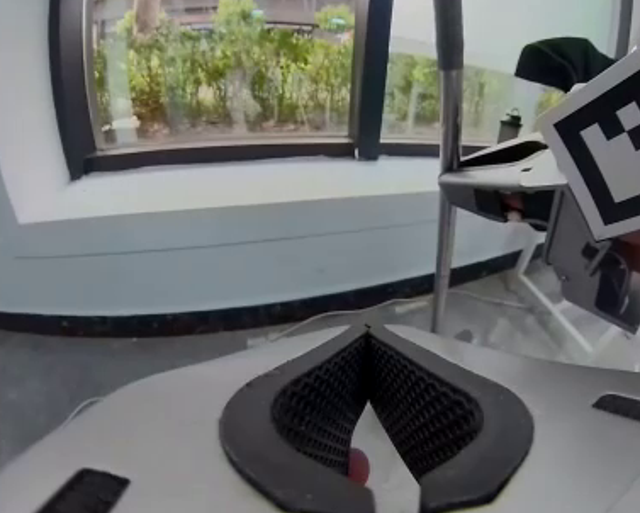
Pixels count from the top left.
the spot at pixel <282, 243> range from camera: 586 mm.
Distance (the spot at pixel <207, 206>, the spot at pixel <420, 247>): 539 mm.
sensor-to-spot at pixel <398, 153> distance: 796 mm.
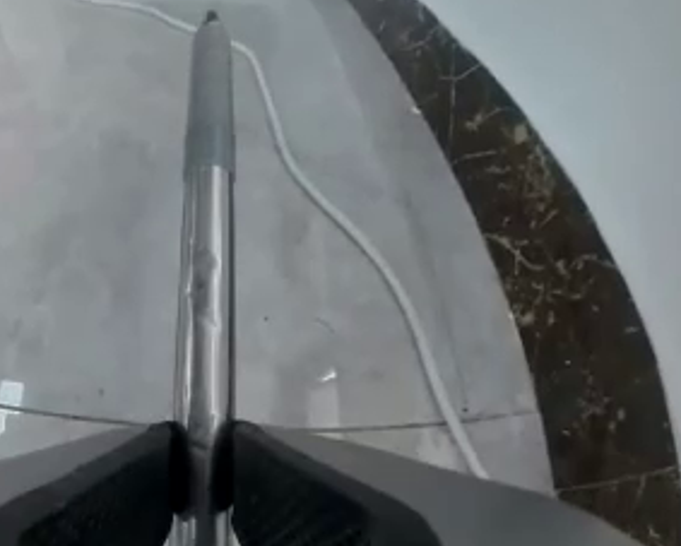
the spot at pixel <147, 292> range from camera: 201 mm.
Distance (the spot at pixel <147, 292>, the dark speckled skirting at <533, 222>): 271 mm.
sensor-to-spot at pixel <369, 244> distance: 274 mm.
